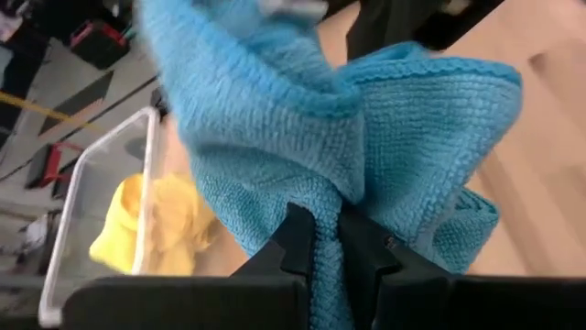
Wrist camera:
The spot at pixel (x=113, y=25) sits 3521 millimetres from the camera.
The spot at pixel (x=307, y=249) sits 69 millimetres from the camera.
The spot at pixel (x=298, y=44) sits 91 millimetres from the camera.
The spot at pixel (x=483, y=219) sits 102 millimetres from the camera.
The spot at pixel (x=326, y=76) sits 86 millimetres from the camera.
